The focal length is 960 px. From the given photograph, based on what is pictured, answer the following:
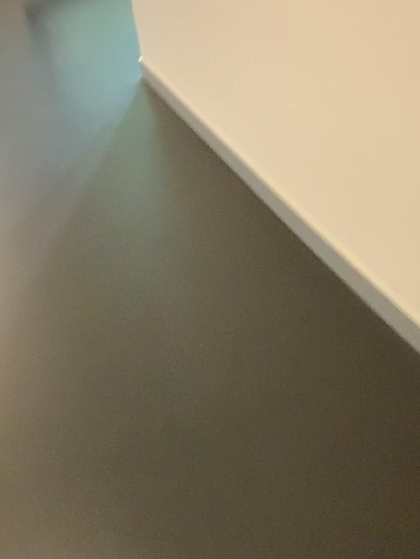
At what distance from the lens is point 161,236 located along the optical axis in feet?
9.73

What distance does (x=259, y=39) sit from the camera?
8.82ft

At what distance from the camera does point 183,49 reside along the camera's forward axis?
344cm

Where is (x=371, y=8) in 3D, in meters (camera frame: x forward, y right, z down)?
(2.05, 0.33, -0.56)

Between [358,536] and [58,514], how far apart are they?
2.06 feet

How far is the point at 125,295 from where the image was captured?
8.87 ft

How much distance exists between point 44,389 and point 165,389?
1.04 feet

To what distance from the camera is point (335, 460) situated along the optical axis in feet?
6.63

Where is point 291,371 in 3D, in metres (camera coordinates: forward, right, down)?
(2.31, 0.19, 0.22)

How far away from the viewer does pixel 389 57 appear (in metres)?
2.04

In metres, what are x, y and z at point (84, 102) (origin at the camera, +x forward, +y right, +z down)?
(4.11, -0.54, -0.76)

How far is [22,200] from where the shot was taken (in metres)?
3.33

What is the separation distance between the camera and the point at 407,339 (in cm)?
230

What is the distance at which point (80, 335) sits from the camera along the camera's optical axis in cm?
256
